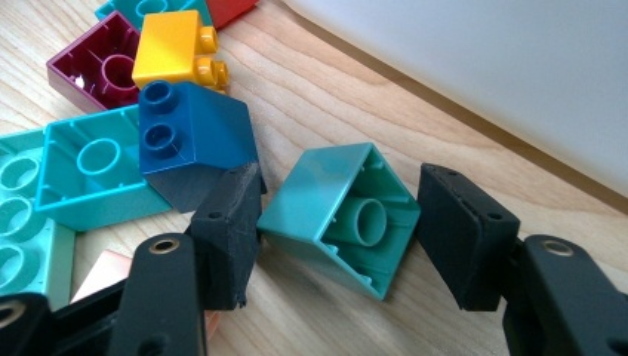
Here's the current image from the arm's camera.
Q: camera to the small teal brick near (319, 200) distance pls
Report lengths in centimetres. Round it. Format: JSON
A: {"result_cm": 8}
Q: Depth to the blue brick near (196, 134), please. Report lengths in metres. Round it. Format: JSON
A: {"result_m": 0.09}
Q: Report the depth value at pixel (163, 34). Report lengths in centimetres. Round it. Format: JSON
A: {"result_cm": 11}
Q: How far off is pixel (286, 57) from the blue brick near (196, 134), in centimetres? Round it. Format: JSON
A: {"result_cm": 7}
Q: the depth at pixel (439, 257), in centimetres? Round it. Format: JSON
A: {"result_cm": 8}
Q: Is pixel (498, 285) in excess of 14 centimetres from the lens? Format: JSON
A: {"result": false}
